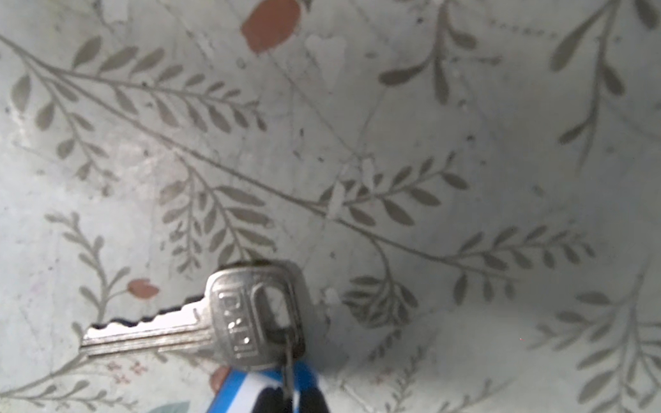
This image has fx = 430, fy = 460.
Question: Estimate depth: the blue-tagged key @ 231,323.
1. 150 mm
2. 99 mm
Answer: 2.

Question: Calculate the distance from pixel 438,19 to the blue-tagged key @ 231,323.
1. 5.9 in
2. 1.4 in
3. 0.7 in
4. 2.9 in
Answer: 4.

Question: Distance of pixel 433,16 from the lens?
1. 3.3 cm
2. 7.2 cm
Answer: 2.

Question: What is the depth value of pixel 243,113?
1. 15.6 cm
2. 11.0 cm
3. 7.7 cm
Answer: 3.

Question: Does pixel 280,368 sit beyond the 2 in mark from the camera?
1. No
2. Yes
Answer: 2.

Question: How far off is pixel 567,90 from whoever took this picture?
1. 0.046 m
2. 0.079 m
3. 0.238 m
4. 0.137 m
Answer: 2.

